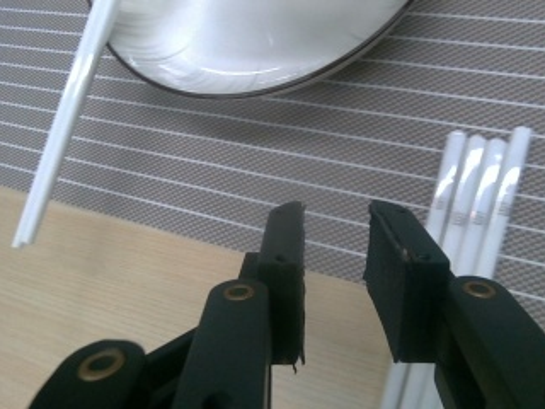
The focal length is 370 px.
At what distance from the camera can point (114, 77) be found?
22.3 centimetres

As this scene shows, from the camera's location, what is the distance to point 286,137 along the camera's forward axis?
179mm

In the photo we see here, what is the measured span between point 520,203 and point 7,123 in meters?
0.29

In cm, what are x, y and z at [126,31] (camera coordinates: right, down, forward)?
(-7.3, -8.8, 19.3)

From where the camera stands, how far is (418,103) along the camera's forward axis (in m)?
0.16

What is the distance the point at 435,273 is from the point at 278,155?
120 millimetres

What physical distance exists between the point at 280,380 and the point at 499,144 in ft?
0.44

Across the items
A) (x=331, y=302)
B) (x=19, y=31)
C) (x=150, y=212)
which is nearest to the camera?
(x=331, y=302)

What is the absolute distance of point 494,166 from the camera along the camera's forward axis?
0.457 feet

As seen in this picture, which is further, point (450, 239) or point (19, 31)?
point (19, 31)

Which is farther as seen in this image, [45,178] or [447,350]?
[45,178]

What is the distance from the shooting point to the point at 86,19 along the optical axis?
238mm

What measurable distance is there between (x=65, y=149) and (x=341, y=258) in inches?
5.23

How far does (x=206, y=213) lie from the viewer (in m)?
0.19

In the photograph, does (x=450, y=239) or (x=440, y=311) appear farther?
(x=450, y=239)

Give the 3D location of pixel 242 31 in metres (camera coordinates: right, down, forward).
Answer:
(-0.015, -0.088, 0.190)

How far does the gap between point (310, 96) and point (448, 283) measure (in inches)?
5.12

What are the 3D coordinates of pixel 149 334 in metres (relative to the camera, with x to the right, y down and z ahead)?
(-0.059, 0.063, 0.185)

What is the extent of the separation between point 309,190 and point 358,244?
0.03 meters

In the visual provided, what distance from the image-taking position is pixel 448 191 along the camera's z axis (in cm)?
14.4

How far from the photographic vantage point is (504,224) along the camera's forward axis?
0.14m

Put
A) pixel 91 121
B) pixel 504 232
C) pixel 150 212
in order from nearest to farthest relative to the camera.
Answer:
1. pixel 504 232
2. pixel 150 212
3. pixel 91 121

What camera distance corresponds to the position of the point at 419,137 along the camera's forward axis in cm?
15.7
